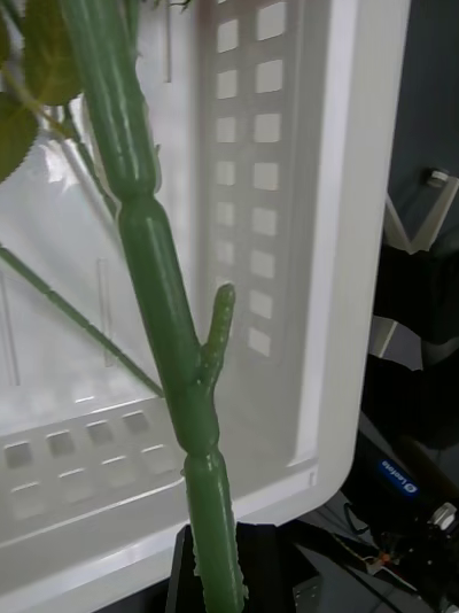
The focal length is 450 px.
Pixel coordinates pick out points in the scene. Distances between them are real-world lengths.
[request] Let me check the distance from the spot at pixel (226, 462) to the spot at pixel (64, 94). Round it. Reply in plain English.
[reply] Between the spot at pixel (226, 462) and the spot at pixel (64, 94), the distance is 22 cm.
[request] Which is nearer to the camera, would you say: the spot at pixel (254, 67) or the spot at pixel (424, 85)? Reply in plain English.
[reply] Of the spot at pixel (254, 67) and the spot at pixel (424, 85), the lower depth value goes to the spot at pixel (254, 67).
[request] Could you estimate how far the spot at pixel (226, 462) is from the camera? Round it. Reply in plain English.
[reply] The estimated depth of the spot at pixel (226, 462) from the camera is 27 cm.
[request] Estimate how far from the lens the spot at pixel (214, 146) is. Round it. Reply in plain English.
[reply] Relative to the camera, the spot at pixel (214, 146) sits at a depth of 28 cm.
[request] Where along the depth axis is the spot at pixel (138, 17), counting from the camera? Round it. Reply in plain English.
[reply] The z-distance from the camera to the spot at pixel (138, 17) is 25 cm.
